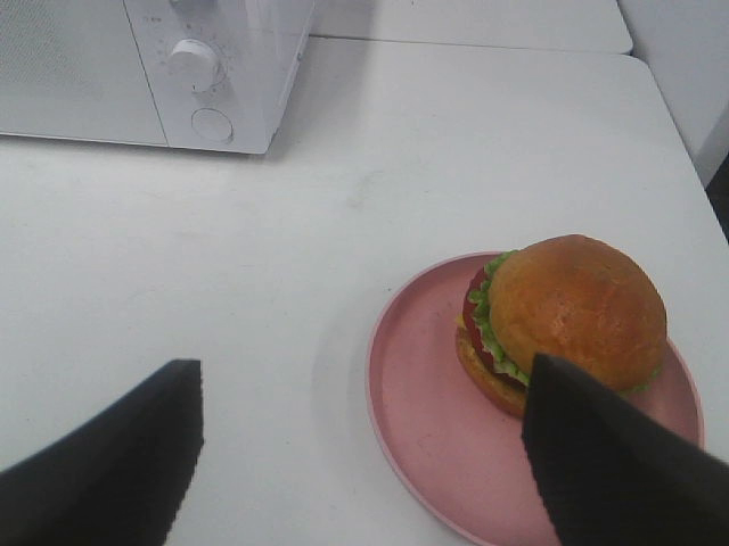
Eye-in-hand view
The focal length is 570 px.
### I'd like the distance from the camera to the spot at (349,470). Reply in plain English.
I'd estimate 35.0 cm.

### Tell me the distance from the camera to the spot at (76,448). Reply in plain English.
Its depth is about 8.1 cm.

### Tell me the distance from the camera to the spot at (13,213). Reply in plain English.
49.1 cm, roughly.

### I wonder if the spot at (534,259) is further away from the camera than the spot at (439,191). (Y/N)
N.

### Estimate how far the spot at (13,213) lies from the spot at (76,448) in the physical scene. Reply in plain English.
My estimate is 48.9 cm.

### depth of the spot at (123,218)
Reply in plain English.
Roughly 48.8 cm from the viewpoint.

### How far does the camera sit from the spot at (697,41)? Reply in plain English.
Roughly 56.2 cm from the viewpoint.

